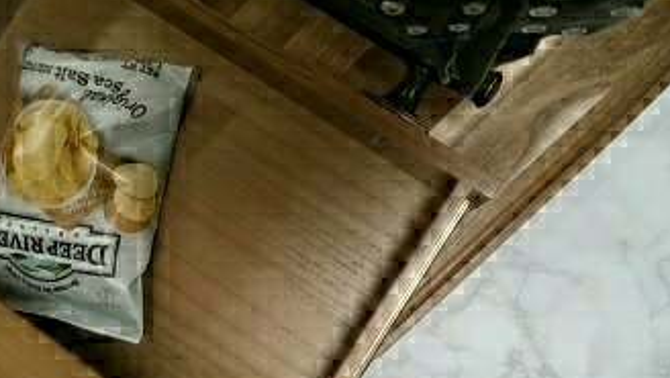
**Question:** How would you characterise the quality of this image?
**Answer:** The image is of low quality, with visible blocky compression artefacts.

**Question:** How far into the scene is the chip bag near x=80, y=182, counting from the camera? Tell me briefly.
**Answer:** It's 16 in away.

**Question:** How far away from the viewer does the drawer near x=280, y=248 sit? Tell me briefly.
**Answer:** It's 17 in away.

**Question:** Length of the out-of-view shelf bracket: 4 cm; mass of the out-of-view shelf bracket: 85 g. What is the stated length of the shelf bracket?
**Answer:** The stated length of the shelf bracket is 4 cm.

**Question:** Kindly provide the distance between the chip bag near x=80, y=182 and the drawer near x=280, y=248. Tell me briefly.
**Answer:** Just about 5 in.

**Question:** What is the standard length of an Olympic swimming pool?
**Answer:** 50 metres.

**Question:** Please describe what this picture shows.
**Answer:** The picture shows a silver-grey bag of Deep River sea salt potato chips lying upside down on a brown wood-grain surface, with dark mechanical parts at the top and a white marbled surface at the lower right.

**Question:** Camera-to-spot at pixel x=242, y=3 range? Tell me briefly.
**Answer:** It's about 18 in away.

